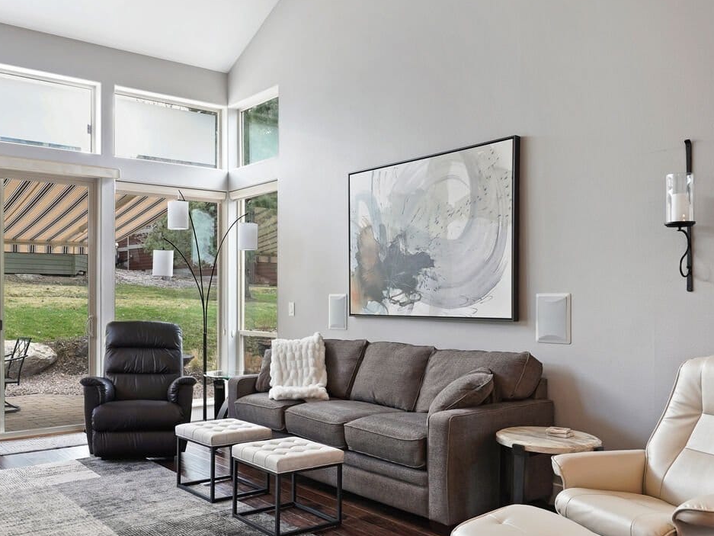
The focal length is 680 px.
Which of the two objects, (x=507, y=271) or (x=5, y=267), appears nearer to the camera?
(x=507, y=271)

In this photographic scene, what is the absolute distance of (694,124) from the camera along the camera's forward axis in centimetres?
369

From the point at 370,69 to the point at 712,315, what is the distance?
3.09 meters

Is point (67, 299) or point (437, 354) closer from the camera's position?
point (437, 354)

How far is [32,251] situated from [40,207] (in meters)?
0.44

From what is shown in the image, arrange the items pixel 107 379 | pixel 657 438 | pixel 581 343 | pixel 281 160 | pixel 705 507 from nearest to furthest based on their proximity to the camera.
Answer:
pixel 705 507, pixel 657 438, pixel 581 343, pixel 107 379, pixel 281 160

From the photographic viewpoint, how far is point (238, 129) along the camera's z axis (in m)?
7.25

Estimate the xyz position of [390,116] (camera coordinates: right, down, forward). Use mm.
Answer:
(233, -1141, 5307)

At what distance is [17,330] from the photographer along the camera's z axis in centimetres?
571

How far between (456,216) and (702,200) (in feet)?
4.99

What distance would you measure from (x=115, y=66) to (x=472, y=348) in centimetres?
432

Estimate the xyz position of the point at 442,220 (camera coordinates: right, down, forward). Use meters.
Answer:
(0.57, -0.32, 4.83)

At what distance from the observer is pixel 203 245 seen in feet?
23.0

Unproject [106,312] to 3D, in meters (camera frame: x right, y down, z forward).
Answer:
(-2.38, 0.42, 6.18)

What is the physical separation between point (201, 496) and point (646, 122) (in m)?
3.27

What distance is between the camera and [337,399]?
4.99m

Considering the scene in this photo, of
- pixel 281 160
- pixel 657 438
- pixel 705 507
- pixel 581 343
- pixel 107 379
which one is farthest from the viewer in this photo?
pixel 281 160

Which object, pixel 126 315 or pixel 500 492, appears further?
pixel 126 315

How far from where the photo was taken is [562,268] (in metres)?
4.21

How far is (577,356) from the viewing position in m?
4.11

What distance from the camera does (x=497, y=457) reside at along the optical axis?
3726 mm

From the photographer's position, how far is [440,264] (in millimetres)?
4845

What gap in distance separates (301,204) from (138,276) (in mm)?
1808
